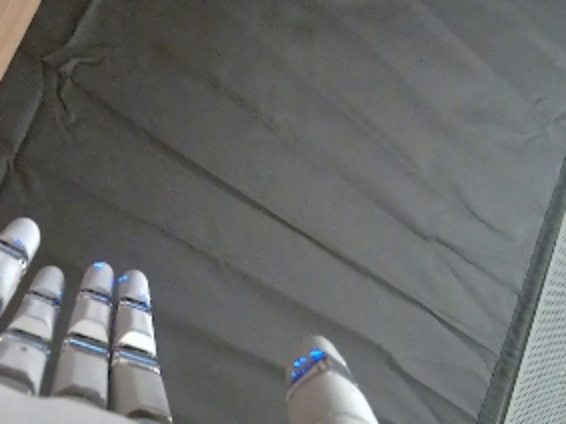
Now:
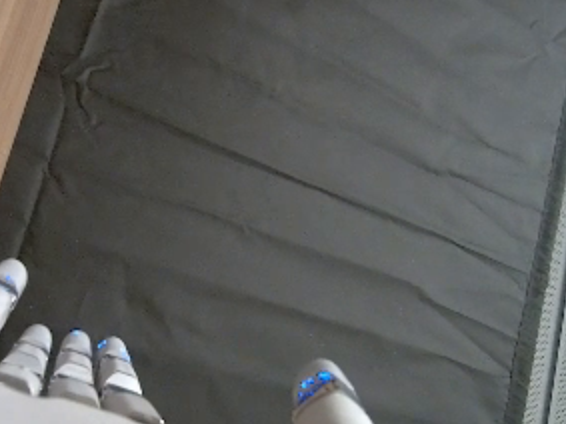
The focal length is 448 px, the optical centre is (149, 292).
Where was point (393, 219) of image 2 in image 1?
[373, 277]
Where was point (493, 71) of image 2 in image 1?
[493, 141]
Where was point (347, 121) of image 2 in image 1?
[342, 167]
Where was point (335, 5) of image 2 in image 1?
[347, 42]
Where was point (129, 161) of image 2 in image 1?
[105, 169]
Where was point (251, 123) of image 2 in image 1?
[242, 151]
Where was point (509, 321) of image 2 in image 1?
[472, 400]
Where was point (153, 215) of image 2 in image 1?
[123, 233]
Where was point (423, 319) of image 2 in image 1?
[388, 386]
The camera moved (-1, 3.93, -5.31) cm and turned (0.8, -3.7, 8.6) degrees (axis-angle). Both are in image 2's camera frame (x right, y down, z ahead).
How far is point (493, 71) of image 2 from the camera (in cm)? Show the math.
In image 1: (493, 141)
Lens distortion: small, but non-square pixels can throw off triangulation
Depth by eye ≈ 71.4 cm
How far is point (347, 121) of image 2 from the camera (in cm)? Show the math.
In image 1: (342, 167)
Lens distortion: small, but non-square pixels can throw off triangulation
Depth by eye ≈ 66.2 cm
